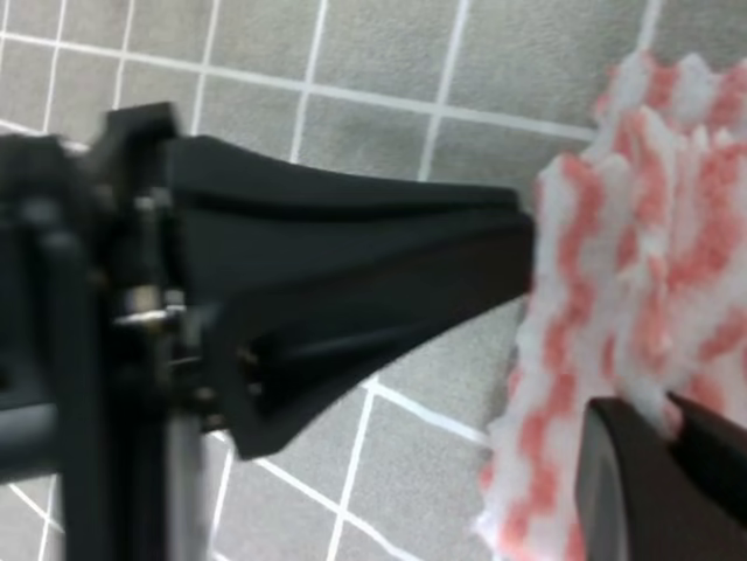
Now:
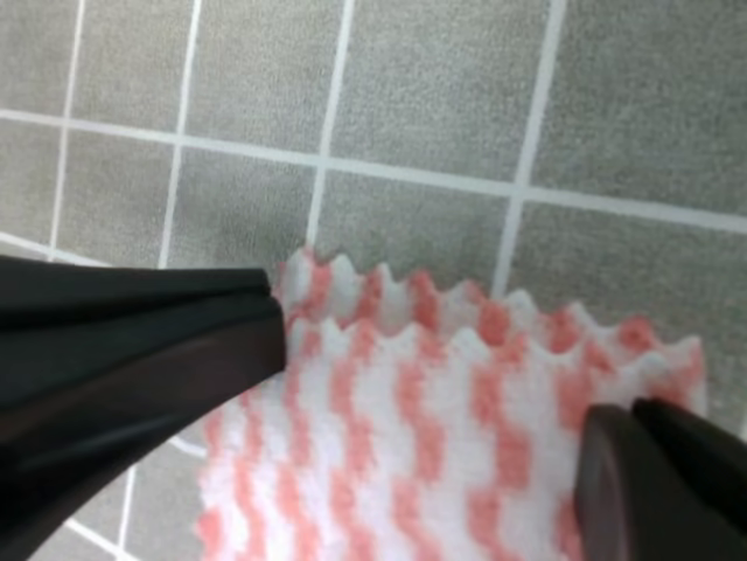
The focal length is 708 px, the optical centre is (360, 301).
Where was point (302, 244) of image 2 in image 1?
[633, 50]
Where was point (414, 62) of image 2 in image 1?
out of view
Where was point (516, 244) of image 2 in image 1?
out of view
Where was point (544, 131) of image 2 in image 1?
out of view
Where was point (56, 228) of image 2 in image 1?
[310, 64]
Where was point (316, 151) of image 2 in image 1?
out of view
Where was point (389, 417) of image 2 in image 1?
out of view
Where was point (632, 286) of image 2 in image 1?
out of view
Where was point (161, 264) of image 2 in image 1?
[439, 91]
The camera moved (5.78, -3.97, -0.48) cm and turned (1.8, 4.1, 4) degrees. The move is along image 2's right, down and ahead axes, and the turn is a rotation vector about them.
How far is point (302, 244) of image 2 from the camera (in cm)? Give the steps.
Match in image 1: (633, 50)
Lens distortion: small
Without the rotation = (633, 50) rotated by (-1.8, -4.1, -4) degrees = (557, 64)
Parallax in x = 557 - 302 = 255 px
Pixels from centre = 557 - 360 = 197 px
Depth = (focal length * move right - pixels from centre * move ahead) / parallax = (708 * 5.78 - 197 * (-0.48)) / 255 = (4092.24 - (-94.56)) / 255 = 4186.8 / 255 = 16.4 cm
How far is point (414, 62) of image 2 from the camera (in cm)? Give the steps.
Match in image 1: out of view, so can't triangulate
Estimated depth ≈ 14.9 cm
